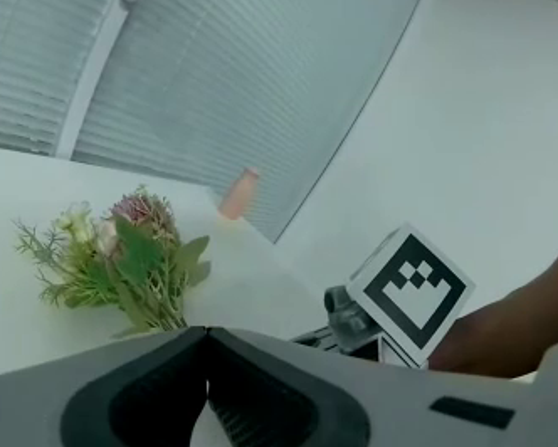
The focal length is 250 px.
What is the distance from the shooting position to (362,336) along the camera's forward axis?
0.158 m

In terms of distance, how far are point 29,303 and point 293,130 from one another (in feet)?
2.902

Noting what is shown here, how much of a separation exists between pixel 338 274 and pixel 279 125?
0.755 m

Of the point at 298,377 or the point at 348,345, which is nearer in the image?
the point at 298,377

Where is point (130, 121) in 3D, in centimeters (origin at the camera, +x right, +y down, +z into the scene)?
(-30.5, -21.8, 44.6)

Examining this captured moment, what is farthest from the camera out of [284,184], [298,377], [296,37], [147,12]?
[284,184]

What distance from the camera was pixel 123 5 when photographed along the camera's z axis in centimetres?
28.6

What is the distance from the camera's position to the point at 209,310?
0.313m

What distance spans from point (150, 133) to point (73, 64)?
22.5cm

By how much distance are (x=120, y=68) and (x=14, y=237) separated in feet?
1.215

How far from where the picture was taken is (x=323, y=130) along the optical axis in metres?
1.033

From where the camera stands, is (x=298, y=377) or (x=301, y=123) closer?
(x=298, y=377)

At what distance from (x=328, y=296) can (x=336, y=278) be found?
106.1 cm

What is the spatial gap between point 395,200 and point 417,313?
1.092 meters

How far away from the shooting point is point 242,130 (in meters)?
0.707

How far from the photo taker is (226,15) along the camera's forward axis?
0.453 metres

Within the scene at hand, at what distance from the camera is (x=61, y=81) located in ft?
0.973

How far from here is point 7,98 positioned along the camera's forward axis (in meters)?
0.237

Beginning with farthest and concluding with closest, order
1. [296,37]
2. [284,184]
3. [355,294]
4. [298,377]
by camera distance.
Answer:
1. [284,184]
2. [296,37]
3. [355,294]
4. [298,377]

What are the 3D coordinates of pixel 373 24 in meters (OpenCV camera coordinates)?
(0.423, -0.766, 0.862)

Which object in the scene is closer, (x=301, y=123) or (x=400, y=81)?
(x=301, y=123)

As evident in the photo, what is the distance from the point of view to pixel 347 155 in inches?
47.68

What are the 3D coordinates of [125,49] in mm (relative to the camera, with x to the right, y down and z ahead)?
(-267, -329, 349)
